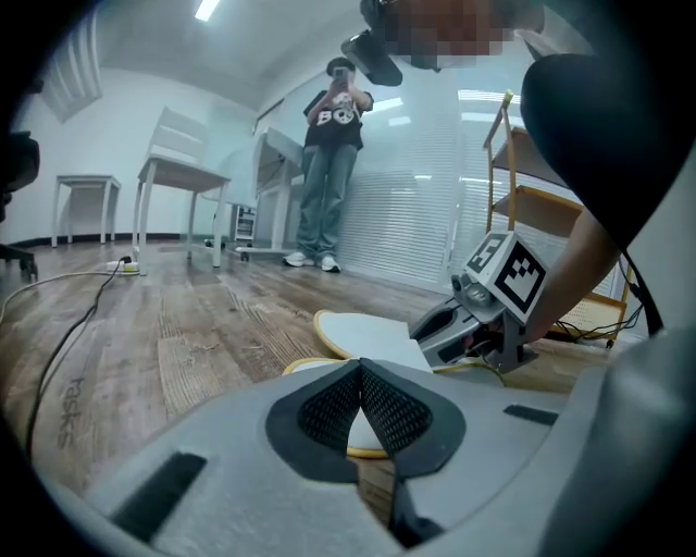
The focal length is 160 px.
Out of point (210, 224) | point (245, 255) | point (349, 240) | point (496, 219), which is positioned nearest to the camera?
point (496, 219)

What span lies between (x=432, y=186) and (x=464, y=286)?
911mm

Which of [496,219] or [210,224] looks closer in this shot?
[496,219]

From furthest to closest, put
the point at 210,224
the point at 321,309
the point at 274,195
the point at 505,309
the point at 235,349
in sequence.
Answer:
the point at 210,224, the point at 274,195, the point at 321,309, the point at 235,349, the point at 505,309

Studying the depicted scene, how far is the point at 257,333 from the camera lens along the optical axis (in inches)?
9.72

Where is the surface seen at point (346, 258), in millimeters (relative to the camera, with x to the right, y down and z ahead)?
(-47, -149, 1153)

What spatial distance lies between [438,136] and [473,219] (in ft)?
1.871

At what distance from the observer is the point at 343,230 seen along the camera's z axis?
1.152 meters

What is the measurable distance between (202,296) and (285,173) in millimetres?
972

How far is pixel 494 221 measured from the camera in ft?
2.221

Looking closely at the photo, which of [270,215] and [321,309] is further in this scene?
[270,215]

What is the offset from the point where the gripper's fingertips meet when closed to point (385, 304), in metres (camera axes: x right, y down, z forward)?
(0.098, 0.028, 0.415)

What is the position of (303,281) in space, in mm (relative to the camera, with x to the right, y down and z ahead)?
(-198, 8, 645)

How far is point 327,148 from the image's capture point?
2.636 ft

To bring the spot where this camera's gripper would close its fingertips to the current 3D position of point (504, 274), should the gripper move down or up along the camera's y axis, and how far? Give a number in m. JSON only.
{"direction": "up", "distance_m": 0.058}

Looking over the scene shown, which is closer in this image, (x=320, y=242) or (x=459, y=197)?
(x=459, y=197)

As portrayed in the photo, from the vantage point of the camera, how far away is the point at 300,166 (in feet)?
2.995

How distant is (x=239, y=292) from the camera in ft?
1.330

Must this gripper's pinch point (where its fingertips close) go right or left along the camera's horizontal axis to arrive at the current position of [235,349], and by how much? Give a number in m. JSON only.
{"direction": "left", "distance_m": 0.175}

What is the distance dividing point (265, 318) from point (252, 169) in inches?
32.47

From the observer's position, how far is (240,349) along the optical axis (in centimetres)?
19.7

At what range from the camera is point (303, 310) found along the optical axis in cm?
37.6

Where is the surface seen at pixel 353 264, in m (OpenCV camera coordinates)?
(0.007, -0.100, 1.122)

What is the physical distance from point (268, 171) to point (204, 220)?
170.8 centimetres

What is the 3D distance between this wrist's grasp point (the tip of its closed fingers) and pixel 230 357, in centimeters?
19.1

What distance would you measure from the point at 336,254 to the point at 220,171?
3.956 ft

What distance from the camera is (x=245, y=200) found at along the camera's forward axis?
28.68 inches
